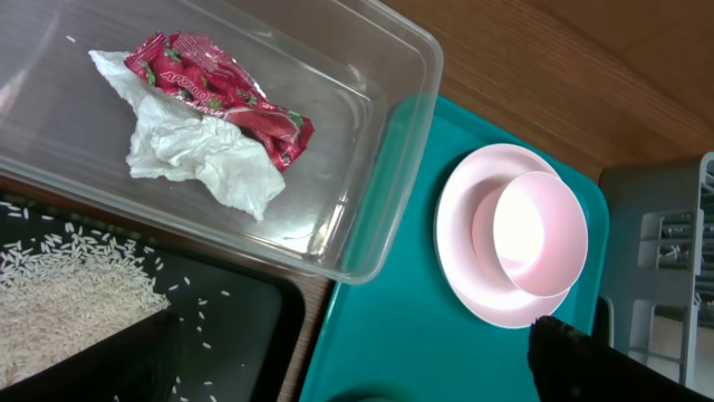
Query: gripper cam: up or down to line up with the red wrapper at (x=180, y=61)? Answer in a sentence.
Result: The answer is up.
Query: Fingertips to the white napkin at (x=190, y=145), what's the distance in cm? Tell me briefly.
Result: 21.2 centimeters.
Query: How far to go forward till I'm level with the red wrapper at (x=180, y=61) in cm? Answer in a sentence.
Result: I'd say 19.8 centimeters.
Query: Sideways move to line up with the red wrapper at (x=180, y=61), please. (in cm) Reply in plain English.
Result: Roughly 12.4 centimeters to the left for the red wrapper at (x=180, y=61).
